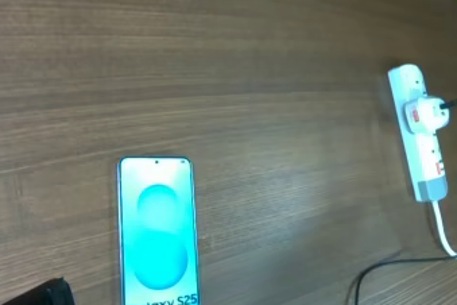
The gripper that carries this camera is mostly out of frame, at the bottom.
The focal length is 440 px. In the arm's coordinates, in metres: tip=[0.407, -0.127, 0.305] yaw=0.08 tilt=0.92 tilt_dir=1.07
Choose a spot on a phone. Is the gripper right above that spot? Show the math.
Phone: at (159, 261)
Spot straight below the gripper: (53, 275)
Offset right in the picture: about 0.083 m
Offset up in the picture: about 0.013 m
Picture right, in the arm's axes = (cos(yaw), sin(yaw)) = (cos(0.08), sin(0.08)) = (0.997, 0.080)
Picture up, in the arm's axes = (-sin(yaw), cos(yaw)) = (-0.080, 0.997)
Move = offset right * picture right + offset up * picture up = 0.083 * (0.997, 0.080) + 0.013 * (-0.080, 0.997) = (0.082, 0.020) m
Target = tip + move = (0.407, -0.127) + (0.082, 0.020) = (0.489, -0.107) m
Distance to move = sqrt(0.082^2 + 0.020^2) = 0.084 m
Lined up (within 0.02 m)? 0.084 >= 0.02, so no
